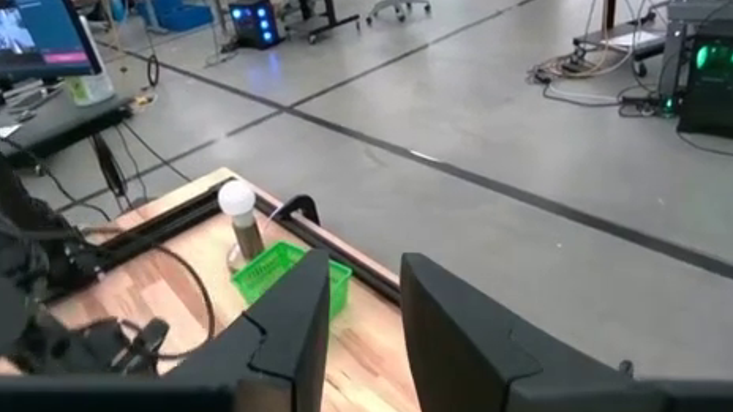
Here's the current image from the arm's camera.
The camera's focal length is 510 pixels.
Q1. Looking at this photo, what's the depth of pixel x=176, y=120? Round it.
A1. About 145 inches

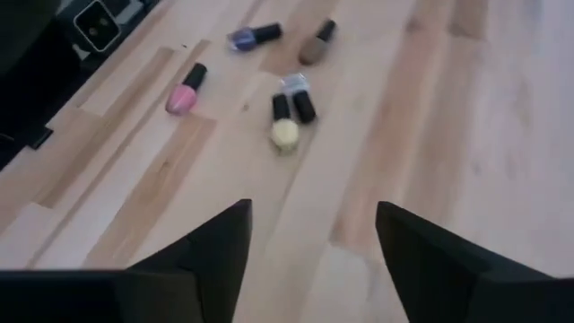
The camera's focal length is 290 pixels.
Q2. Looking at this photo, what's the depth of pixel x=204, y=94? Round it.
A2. About 13 inches

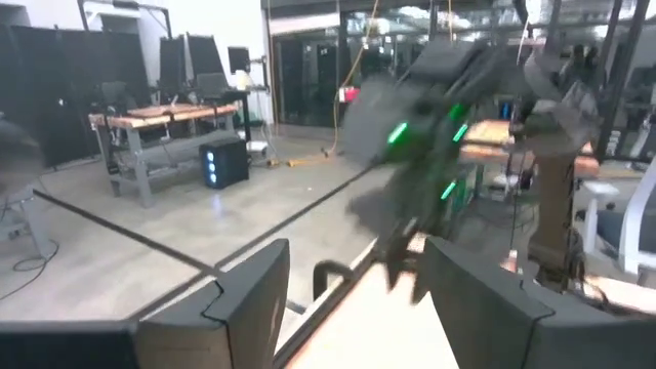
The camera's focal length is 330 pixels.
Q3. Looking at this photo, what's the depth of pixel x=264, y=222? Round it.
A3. About 121 inches

